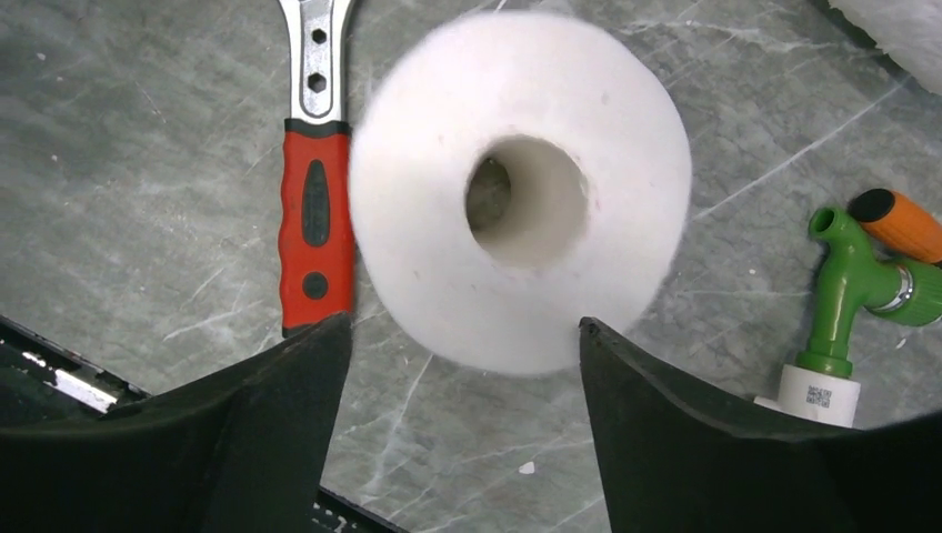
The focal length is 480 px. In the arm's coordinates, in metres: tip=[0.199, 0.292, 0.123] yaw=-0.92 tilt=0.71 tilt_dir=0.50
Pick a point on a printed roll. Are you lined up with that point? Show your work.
Printed roll: at (521, 94)
Where the gripper would land, going straight down: (461, 324)
Error right in the image ≈ 0.018 m
Error up in the image ≈ 0.068 m
Image right, in the arm's axes = (cos(yaw), sin(yaw)) = (cos(-0.92), sin(-0.92)) = (0.606, -0.796)
Image up, in the arm's axes = (-sin(yaw), cos(yaw)) = (0.796, 0.606)
Move = error right · image right + error up · image up = 0.018 · (0.606, -0.796) + 0.068 · (0.796, 0.606) = (0.065, 0.027) m
Goal = tip + move = (0.199, 0.292) + (0.065, 0.027) = (0.264, 0.319) m
Length of the move = √(0.065² + 0.027²) = 0.070 m
Lined up (within 0.02 m)? 0.070 ≥ 0.02, so no
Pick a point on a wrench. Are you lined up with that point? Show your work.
Wrench: at (316, 233)
Where the gripper would land, going straight down: (461, 324)
Error right in the image ≈ -0.062 m
Error up in the image ≈ 0.019 m
Image right, in the arm's axes = (cos(yaw), sin(yaw)) = (cos(-0.92), sin(-0.92)) = (0.606, -0.796)
Image up, in the arm's axes = (-sin(yaw), cos(yaw)) = (0.796, 0.606)
Move = error right · image right + error up · image up = -0.062 · (0.606, -0.796) + 0.019 · (0.796, 0.606) = (-0.022, 0.061) m
Goal = tip + move = (0.199, 0.292) + (-0.022, 0.061) = (0.177, 0.353) m
Length of the move = √((-0.022)² + 0.061²) = 0.065 m
Lined up (within 0.02 m)? 0.065 ≥ 0.02, so no
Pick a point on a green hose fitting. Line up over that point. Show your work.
Green hose fitting: at (894, 288)
Where the gripper would land, going straight down: (461, 324)
Error right in the image ≈ 0.257 m
Error up in the image ≈ -0.017 m, ignoring height (the point only appears above the landing spot because of the viewpoint)
Image right, in the arm's axes = (cos(yaw), sin(yaw)) = (cos(-0.92), sin(-0.92)) = (0.606, -0.796)
Image up, in the arm's axes = (-sin(yaw), cos(yaw)) = (0.796, 0.606)
Move = error right · image right + error up · image up = 0.257 · (0.606, -0.796) + (-0.017) · (0.796, 0.606) = (0.142, -0.215) m
Goal = tip + move = (0.199, 0.292) + (0.142, -0.215) = (0.341, 0.077) m
Length of the move = √(0.142² + (-0.215)²) = 0.258 m
Lined up to begin with (within 0.02 m)? 0.258 ≥ 0.02, so no
